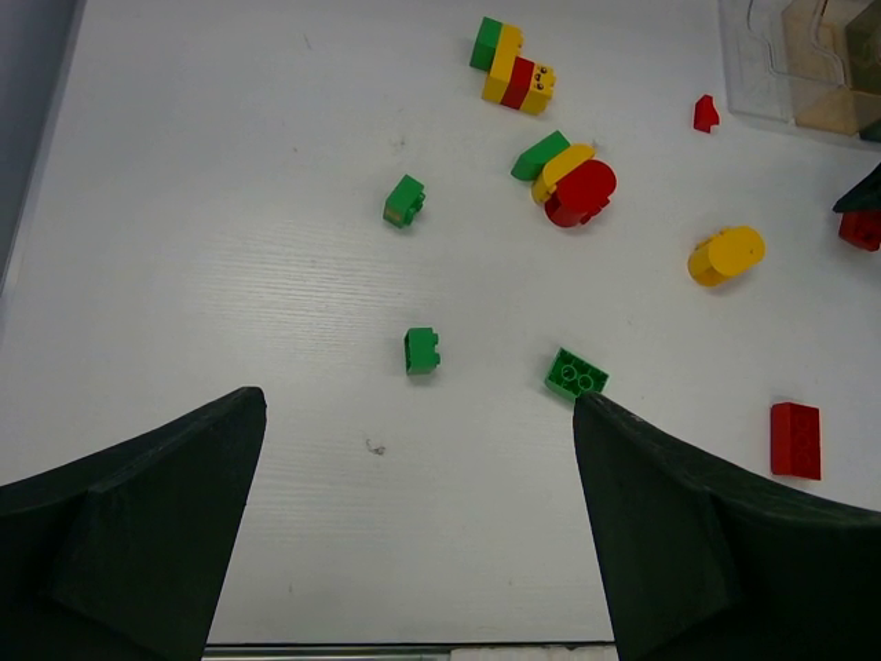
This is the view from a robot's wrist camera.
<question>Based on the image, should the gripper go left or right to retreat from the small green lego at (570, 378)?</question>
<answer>left</answer>
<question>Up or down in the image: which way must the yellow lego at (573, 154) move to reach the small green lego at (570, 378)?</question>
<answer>down</answer>
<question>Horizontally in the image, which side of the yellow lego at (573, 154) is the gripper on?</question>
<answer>left</answer>
